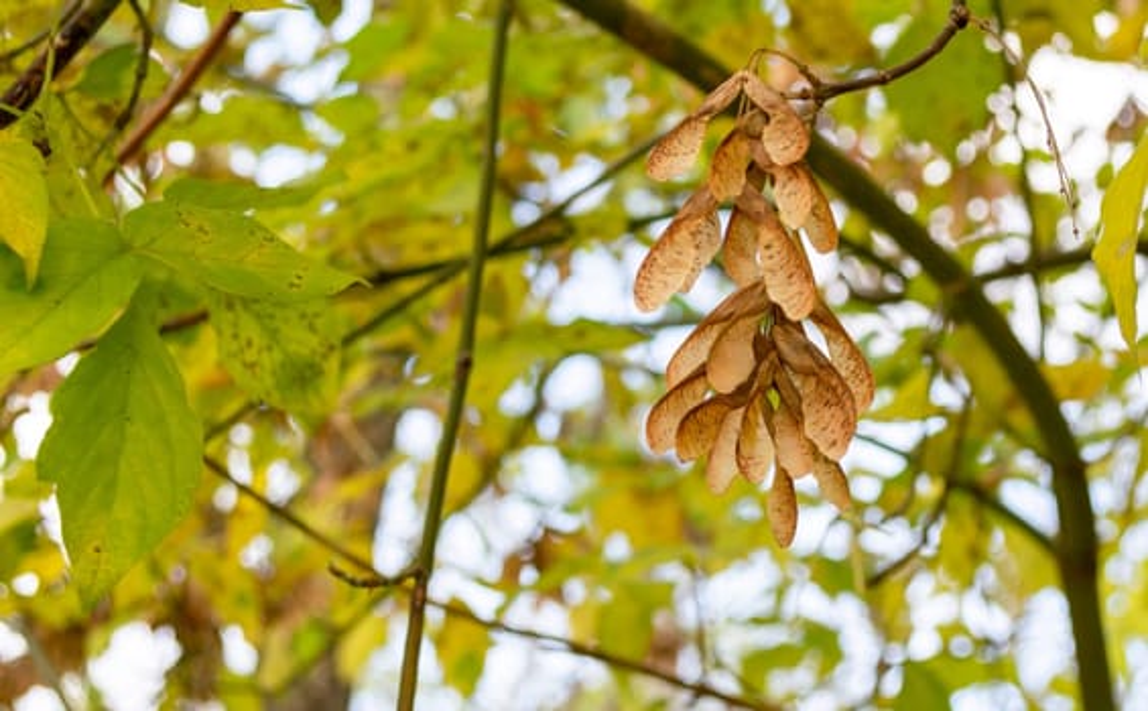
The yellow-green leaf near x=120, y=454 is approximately 1.7 inches in width.
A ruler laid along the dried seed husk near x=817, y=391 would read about 1.3 inches.
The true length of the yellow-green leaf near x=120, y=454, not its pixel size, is 3.2 inches.
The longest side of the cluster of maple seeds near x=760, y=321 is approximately 4.3 inches.
